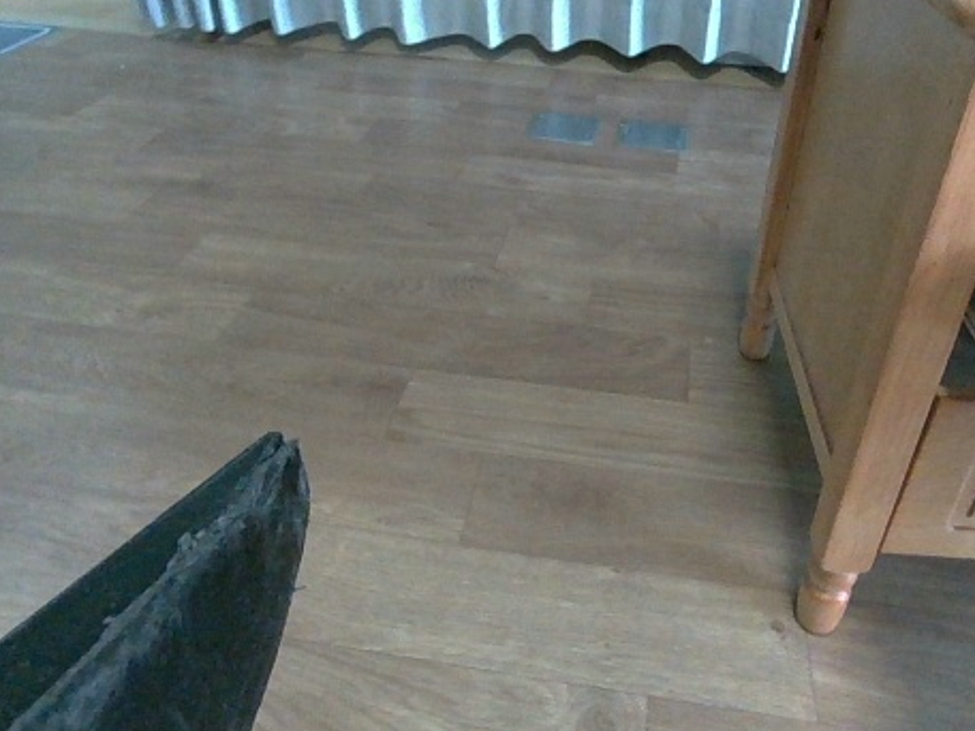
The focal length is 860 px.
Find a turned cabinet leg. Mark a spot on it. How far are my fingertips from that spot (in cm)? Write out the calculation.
Where the fingertips would meet: at (646, 451), depth ≈ 10.2 cm
Turned cabinet leg: at (824, 597), depth ≈ 65.4 cm
Ahead = object depth - fingertip depth = 65.4 - 10.2 = 55.2 cm
Right of the fingertips ≈ 19.3 cm
Down from the fingertips ≈ 21.3 cm
Straight-line distance = √(ahead² + right² + down²) = √(55.2² + 19.3² + 21.3²) = 62.2 cm
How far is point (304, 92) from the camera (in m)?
1.671
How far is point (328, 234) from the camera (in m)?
1.213
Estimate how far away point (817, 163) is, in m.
0.746
